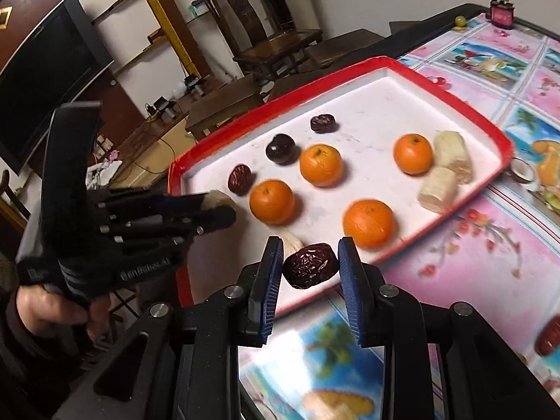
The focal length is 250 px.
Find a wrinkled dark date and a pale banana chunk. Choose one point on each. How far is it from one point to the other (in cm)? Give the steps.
Wrinkled dark date: pixel (310, 265), depth: about 11.3 cm
Pale banana chunk: pixel (218, 198), depth: about 20.7 cm
Gap in the image plane: about 8.2 cm
Depth gap = 20.7 - 11.3 = 9.4 cm
Distance = sqrt(gap in the image plane^2 + depth gap^2) = sqrt(8.2^2 + 9.4^2) = 12.5 cm
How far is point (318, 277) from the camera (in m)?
0.11
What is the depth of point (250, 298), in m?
0.07
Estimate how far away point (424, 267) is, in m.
0.16
